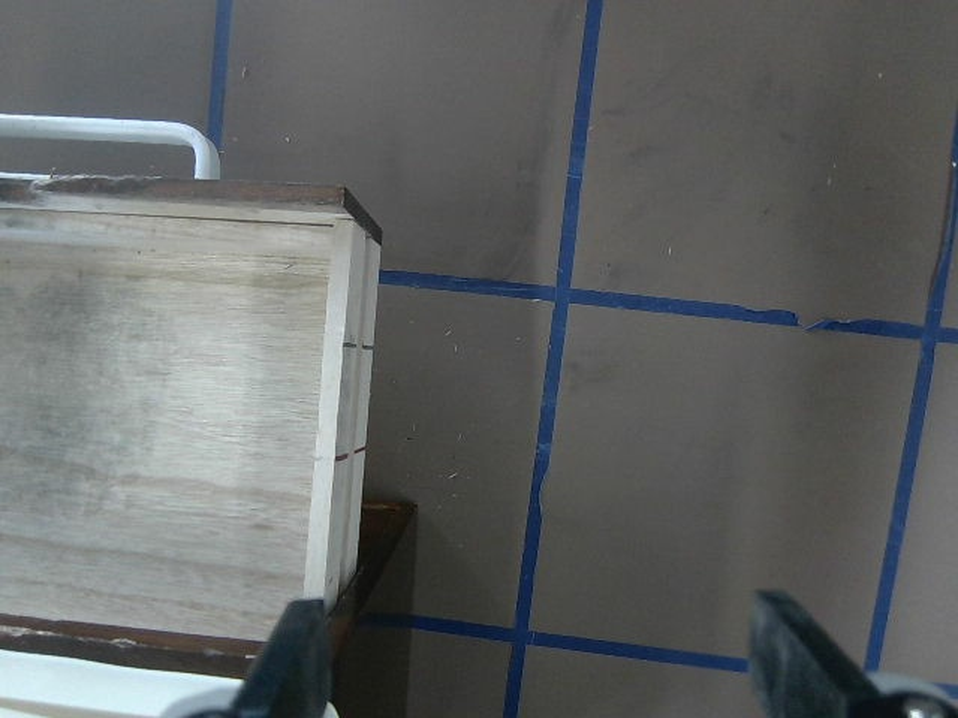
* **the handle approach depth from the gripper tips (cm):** 18.8
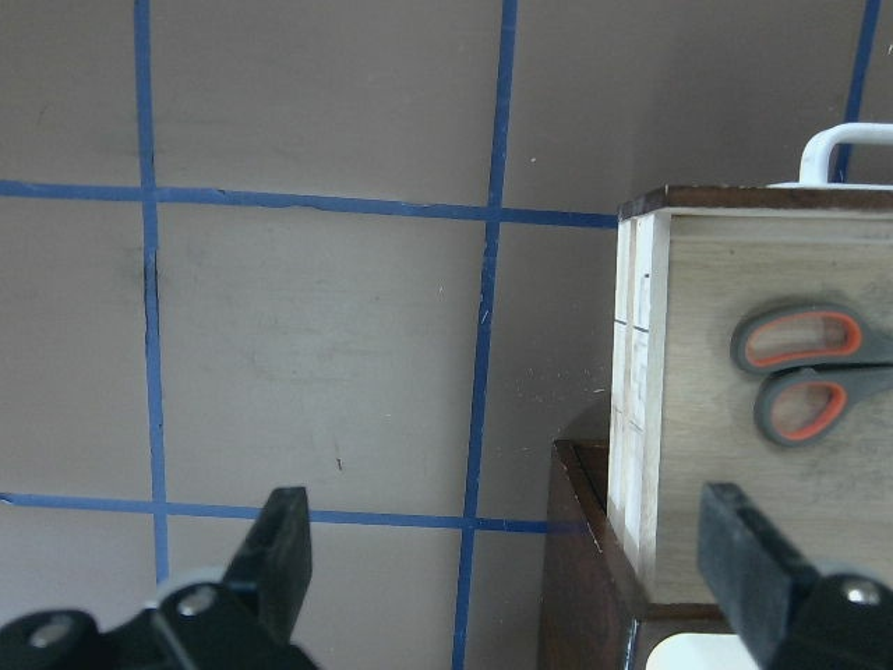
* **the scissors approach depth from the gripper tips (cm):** 20.2
